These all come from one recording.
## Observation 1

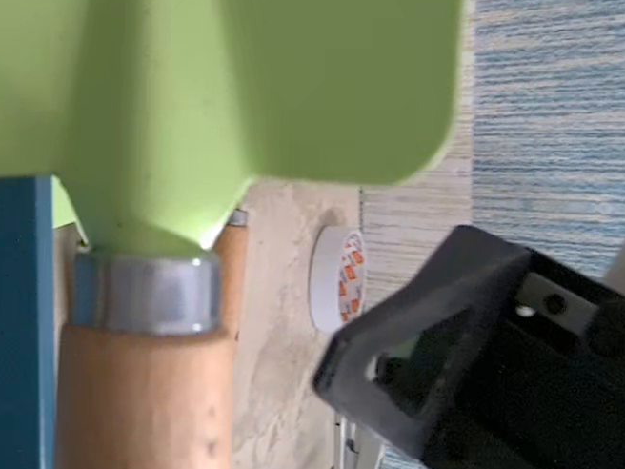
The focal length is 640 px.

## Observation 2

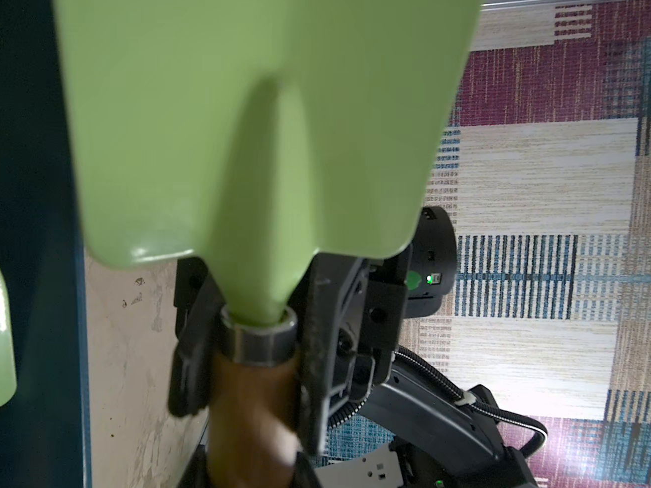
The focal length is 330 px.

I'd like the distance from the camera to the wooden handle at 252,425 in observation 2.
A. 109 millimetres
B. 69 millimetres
B

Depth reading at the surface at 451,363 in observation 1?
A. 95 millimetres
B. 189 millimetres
B

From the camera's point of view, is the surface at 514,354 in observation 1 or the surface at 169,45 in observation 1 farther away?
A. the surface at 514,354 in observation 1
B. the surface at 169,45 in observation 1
A

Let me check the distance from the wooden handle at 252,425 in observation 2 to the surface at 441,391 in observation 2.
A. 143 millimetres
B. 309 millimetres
B

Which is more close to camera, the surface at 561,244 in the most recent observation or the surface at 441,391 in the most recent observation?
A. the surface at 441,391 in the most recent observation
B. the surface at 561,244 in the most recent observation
A

